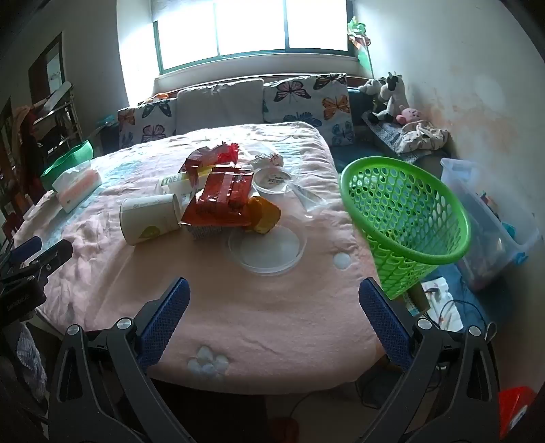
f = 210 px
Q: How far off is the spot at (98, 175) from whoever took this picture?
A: 443 mm
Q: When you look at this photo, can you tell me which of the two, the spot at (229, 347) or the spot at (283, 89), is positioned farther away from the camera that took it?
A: the spot at (283, 89)
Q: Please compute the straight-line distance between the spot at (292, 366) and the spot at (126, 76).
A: 2021 mm
